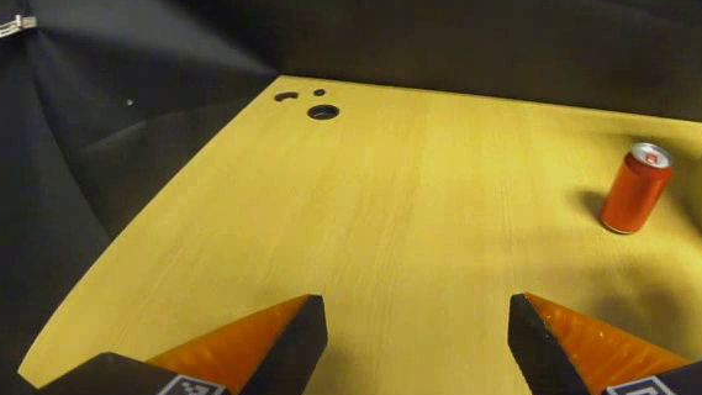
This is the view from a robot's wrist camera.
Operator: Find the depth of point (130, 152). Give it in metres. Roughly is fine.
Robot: roughly 0.69 m
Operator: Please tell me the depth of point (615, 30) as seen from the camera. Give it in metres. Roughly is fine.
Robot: roughly 0.47 m
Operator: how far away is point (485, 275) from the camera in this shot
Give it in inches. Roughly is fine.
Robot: roughly 15 in
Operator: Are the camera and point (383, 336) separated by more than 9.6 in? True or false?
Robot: true
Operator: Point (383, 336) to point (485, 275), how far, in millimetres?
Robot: roughly 128 mm
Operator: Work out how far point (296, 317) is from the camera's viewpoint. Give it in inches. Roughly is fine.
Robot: roughly 6 in
